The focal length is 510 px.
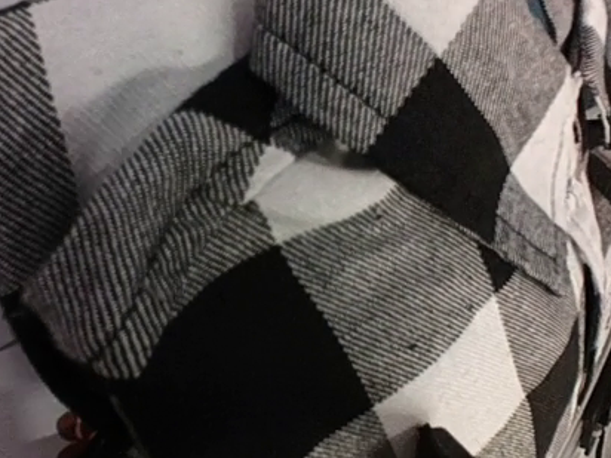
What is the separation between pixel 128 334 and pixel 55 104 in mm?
34

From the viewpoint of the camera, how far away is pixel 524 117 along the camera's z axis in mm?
94

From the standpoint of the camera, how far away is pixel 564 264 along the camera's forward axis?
12.2 centimetres

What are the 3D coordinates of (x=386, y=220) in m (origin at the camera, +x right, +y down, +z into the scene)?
(0.014, -0.001, 0.086)

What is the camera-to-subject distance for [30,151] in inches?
2.47

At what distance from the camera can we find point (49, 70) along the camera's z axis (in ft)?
0.206

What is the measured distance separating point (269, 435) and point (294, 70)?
56 mm

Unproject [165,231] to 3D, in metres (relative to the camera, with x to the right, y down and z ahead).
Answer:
(-0.019, 0.000, 0.065)

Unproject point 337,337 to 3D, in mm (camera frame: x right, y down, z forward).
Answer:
(5, 18, 82)

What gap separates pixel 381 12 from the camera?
70 mm

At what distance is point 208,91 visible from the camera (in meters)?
0.073

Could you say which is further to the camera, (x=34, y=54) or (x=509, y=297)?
(x=509, y=297)

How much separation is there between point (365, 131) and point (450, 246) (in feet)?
0.102

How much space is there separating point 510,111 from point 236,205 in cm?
5.6

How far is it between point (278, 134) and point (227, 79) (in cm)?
1.2

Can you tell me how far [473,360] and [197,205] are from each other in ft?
0.223

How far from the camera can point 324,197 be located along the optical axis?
80 millimetres

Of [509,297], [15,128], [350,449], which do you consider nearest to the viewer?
[15,128]

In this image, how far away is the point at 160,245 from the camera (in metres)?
0.064

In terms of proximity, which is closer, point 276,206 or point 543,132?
point 276,206

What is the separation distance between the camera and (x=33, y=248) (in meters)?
0.065

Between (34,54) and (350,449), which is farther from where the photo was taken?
(350,449)

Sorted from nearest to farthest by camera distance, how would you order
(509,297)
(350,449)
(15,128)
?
(15,128) < (350,449) < (509,297)
